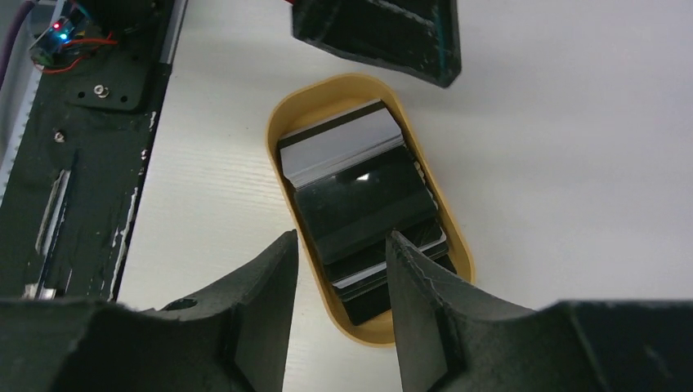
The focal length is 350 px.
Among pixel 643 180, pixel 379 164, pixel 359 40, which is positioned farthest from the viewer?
pixel 643 180

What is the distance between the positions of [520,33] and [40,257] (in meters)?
0.446

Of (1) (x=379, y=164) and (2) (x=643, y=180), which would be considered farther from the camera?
(2) (x=643, y=180)

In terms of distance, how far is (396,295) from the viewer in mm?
111

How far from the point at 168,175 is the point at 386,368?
0.235 metres

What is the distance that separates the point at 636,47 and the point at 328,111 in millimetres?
264

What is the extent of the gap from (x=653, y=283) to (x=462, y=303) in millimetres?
278

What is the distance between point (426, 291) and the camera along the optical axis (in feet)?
0.273

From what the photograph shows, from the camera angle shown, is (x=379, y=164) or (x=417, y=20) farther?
(x=379, y=164)

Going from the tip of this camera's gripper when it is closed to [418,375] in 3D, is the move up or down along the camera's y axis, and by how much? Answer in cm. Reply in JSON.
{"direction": "down", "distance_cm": 2.4}

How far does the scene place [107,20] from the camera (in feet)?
0.980

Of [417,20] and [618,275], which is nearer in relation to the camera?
[417,20]

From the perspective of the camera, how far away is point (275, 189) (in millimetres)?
291

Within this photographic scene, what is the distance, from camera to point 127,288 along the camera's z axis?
0.282 meters

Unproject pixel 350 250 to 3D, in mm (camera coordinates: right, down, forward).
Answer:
(4, 36, 238)

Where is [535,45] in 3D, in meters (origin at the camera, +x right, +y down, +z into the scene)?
(0.164, -0.131, 0.301)

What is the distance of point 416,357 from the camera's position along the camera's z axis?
0.082 meters

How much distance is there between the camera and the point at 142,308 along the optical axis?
0.914ft

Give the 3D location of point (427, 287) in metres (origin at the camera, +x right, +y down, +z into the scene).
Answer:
(0.020, 0.022, 0.086)

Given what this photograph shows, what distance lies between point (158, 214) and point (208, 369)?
27.1 cm

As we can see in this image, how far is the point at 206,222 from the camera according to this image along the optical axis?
0.289m

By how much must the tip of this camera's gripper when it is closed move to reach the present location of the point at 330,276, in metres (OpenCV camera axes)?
(-0.008, 0.038, 0.095)

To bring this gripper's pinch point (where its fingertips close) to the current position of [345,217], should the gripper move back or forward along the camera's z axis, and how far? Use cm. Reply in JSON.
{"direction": "forward", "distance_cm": 9.2}

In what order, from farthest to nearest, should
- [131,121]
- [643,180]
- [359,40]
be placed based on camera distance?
[131,121]
[643,180]
[359,40]

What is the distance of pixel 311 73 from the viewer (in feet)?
1.017

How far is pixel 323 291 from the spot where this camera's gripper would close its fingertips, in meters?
0.095

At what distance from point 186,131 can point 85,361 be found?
0.307 m
